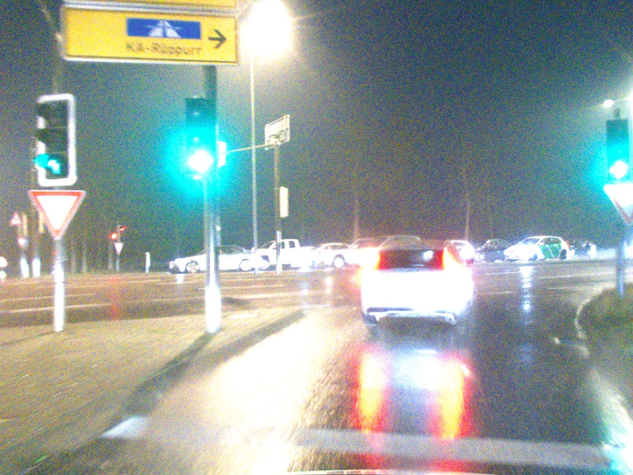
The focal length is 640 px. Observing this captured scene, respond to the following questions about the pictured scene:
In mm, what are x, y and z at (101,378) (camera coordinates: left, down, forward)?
(2230, 1401, 6763)

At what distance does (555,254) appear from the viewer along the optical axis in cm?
3649

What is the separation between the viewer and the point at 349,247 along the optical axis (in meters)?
34.1

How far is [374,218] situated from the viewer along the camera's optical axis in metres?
60.2

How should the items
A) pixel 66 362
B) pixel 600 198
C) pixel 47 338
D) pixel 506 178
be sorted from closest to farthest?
pixel 66 362 < pixel 47 338 < pixel 600 198 < pixel 506 178

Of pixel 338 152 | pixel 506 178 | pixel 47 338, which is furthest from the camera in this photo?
pixel 506 178

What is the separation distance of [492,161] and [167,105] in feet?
190

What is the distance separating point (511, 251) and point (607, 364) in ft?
97.2

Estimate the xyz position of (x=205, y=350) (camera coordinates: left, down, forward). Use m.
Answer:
(1.42, 1.38, 8.26)

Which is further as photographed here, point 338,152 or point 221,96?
point 338,152

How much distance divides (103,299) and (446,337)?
1050 cm

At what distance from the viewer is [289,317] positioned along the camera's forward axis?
11.6 meters

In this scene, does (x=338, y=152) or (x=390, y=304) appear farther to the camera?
(x=338, y=152)

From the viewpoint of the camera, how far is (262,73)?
9.94 m

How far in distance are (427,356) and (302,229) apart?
50371mm

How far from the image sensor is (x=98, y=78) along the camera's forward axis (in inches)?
371

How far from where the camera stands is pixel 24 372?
7.08 metres

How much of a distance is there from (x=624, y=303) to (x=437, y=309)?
3.80m

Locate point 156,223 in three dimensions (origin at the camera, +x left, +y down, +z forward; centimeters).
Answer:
(1315, -110, 5324)

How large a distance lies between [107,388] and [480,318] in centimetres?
752

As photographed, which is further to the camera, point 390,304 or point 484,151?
point 484,151

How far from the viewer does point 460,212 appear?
52.6m

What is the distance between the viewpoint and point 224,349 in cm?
826
